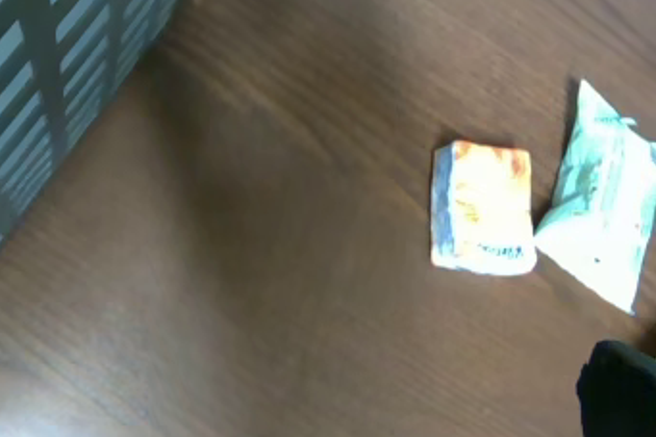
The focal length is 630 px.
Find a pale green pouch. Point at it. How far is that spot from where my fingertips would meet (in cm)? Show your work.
Where the fingertips would meet: at (269, 378), depth ≈ 9.5 cm
Pale green pouch: at (593, 231), depth ≈ 36.3 cm
Forward = object depth − fingertip depth = 36.3 − 9.5 = 26.8 cm
Right of the fingertips ≈ 18.6 cm
Down from the fingertips ≈ 1.0 cm
Straight-line distance = √(forward² + right² + down²) = √(26.8² + 18.6² + 1.0²) = 32.6 cm
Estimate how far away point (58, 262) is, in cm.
32.9
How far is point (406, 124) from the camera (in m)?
0.397
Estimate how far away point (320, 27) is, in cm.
40.3
